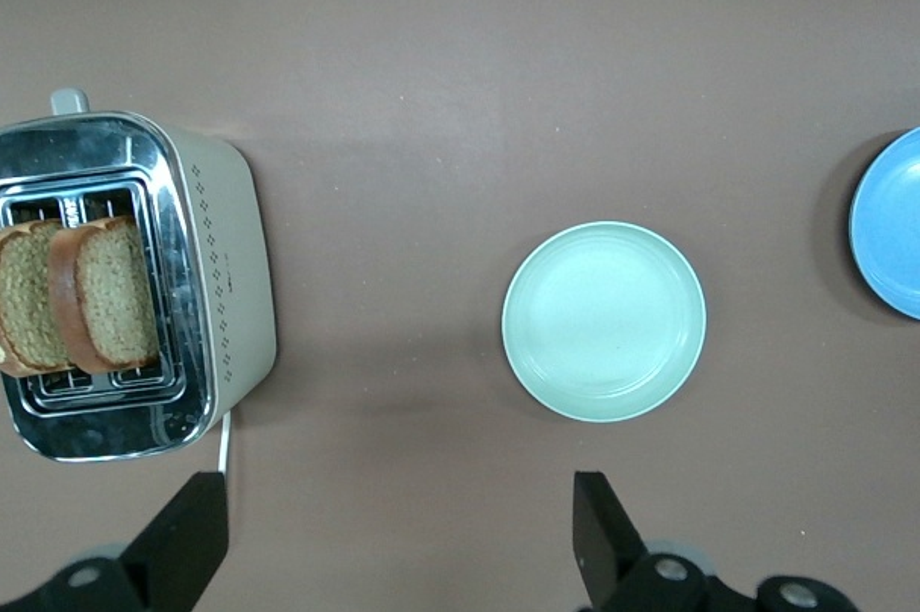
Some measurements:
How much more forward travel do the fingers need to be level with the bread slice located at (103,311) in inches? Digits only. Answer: 8.8
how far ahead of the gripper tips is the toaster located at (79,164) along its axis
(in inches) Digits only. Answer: 9.7
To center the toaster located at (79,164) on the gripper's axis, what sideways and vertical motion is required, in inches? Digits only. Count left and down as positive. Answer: 9.4, -4.2
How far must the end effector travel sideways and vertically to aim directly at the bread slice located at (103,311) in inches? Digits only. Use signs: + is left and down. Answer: 8.4, -0.4
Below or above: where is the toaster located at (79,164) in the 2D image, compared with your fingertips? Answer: above
